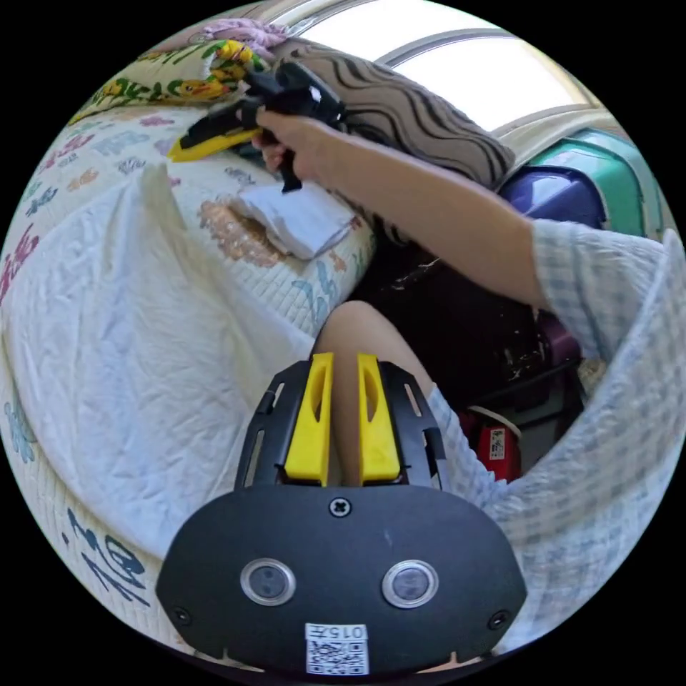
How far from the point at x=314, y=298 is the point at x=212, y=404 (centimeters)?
That's roughly 30.9 centimeters.
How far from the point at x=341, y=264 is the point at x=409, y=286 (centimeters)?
That's roughly 23.7 centimeters.
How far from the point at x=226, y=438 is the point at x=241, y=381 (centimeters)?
That's roughly 9.1 centimeters.
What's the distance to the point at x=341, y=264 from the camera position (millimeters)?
About 585 millimeters.
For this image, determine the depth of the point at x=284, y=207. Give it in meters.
Roughly 0.414 meters from the viewpoint.
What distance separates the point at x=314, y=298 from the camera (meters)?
Depth: 0.450 meters.
